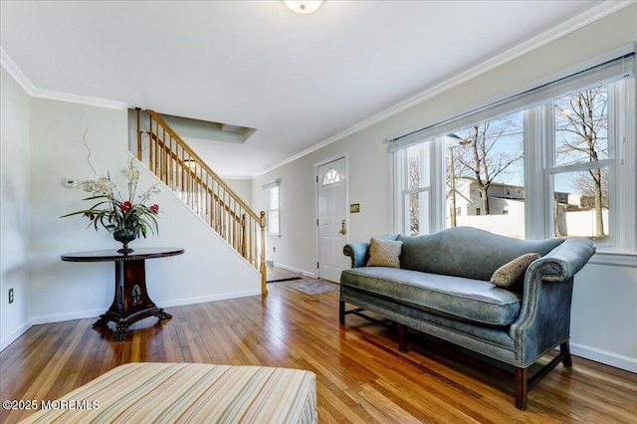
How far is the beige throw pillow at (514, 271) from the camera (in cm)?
185.0
